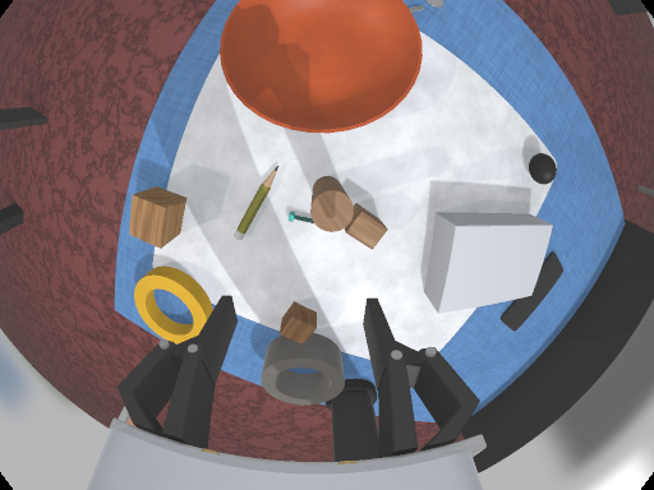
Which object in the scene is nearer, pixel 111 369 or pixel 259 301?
pixel 259 301

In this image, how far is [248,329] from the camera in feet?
1.02

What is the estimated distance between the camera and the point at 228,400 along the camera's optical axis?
4.321ft

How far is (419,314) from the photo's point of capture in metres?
0.31

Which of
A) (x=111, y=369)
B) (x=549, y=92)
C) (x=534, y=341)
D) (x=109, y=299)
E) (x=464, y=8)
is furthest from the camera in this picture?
(x=111, y=369)

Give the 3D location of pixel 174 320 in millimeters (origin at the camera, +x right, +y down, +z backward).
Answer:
(-224, 111, -304)

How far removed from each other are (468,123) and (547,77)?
0.18 m

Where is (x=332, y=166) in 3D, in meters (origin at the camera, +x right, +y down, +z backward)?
(0.006, -0.077, -0.234)

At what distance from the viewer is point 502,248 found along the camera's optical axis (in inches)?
8.85

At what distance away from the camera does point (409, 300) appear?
30.1 cm

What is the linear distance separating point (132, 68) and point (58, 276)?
1.40 metres

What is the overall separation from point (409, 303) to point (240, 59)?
33.0 cm

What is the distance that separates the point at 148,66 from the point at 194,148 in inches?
35.08

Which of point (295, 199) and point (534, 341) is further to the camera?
point (534, 341)

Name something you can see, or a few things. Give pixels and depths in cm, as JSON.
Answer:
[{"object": "pencil", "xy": [254, 206], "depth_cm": 23.6}, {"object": "bolt", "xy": [299, 217], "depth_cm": 24.7}, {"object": "cube", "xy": [156, 216], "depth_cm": 19.9}, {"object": "cylinder", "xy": [330, 204], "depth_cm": 16.6}, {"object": "bowl", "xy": [321, 60], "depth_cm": 18.9}, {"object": "block", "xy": [365, 227], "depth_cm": 22.4}]

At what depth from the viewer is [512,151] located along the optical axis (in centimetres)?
22.8

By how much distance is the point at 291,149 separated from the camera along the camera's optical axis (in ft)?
0.74

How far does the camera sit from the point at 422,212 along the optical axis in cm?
25.6
